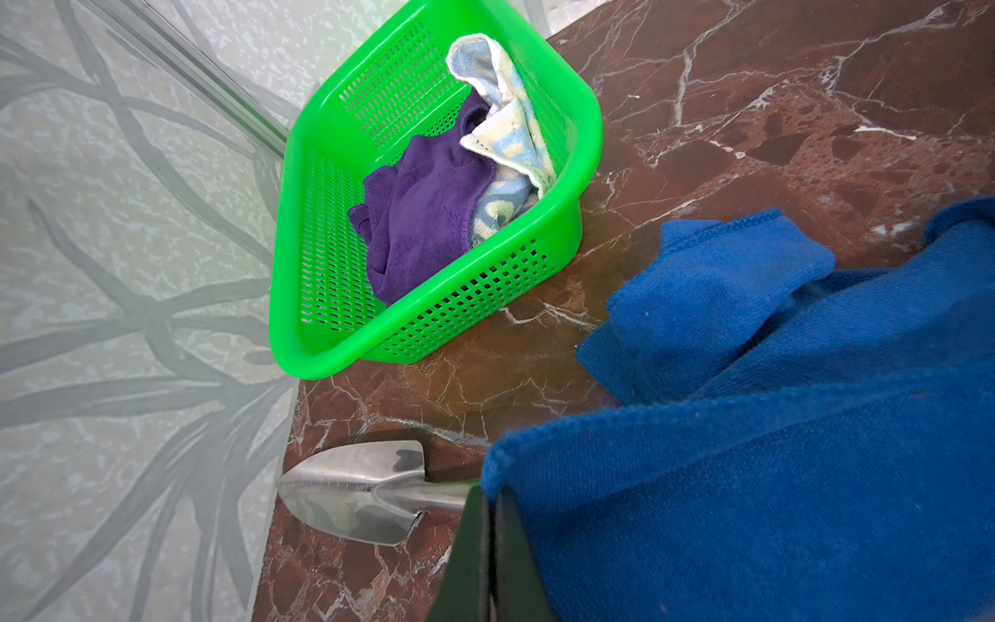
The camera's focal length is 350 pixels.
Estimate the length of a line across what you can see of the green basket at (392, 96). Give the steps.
Real size ~ 26.6 cm
Opposite edges: (270, 338), (563, 61)
Size in pixels = sqrt((563 - 270)**2 + (338 - 61)**2) = 403 px
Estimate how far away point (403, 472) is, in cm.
26.4
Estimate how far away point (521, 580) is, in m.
0.063
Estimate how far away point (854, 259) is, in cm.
18.9
